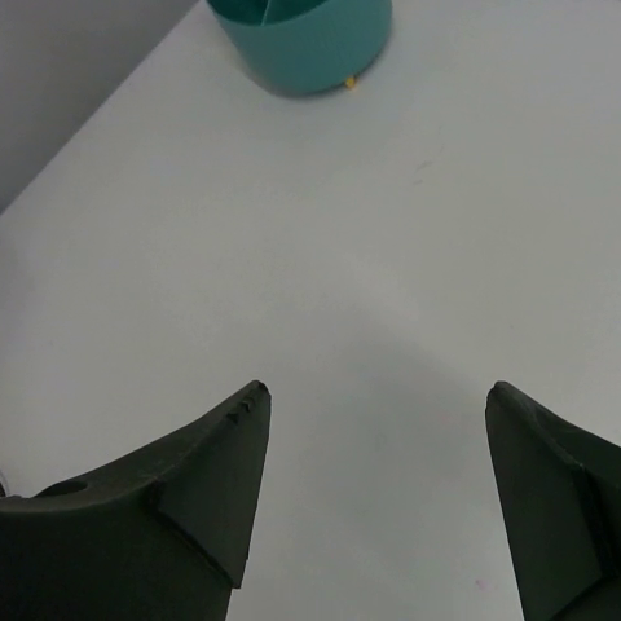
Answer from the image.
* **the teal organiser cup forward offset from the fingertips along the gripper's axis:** 34.2 centimeters
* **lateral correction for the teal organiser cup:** left
